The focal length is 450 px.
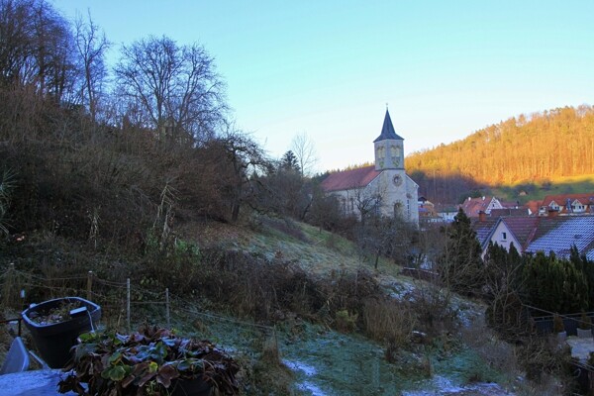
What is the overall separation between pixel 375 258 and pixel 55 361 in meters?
19.6

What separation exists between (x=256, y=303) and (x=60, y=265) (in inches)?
145

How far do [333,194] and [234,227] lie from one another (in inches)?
941

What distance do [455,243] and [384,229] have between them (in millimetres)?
11935

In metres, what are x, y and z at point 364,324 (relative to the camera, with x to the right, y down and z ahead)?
(1.52, 2.82, 10.09)

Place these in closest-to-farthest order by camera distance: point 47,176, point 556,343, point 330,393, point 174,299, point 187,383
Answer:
1. point 187,383
2. point 330,393
3. point 174,299
4. point 47,176
5. point 556,343

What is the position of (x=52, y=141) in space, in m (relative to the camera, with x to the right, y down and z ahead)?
(-5.73, -1.34, 10.60)

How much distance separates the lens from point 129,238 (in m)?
10.1

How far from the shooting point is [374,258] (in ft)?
75.5

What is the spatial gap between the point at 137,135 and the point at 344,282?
7493mm

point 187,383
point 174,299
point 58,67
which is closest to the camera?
point 187,383

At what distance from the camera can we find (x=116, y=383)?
91.4 inches

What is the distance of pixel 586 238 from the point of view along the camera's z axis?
80.0 ft

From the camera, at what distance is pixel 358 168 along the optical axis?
221ft

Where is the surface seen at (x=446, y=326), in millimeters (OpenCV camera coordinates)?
(3723, 3182, 11203)

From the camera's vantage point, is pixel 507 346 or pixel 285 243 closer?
pixel 507 346

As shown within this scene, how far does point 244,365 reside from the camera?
5812 millimetres

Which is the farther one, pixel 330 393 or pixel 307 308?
pixel 307 308

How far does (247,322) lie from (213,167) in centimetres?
966

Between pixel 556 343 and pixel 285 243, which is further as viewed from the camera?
pixel 285 243

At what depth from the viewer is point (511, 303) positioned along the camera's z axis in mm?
13594

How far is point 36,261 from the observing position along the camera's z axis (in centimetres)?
794

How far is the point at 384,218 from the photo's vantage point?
36.1 m
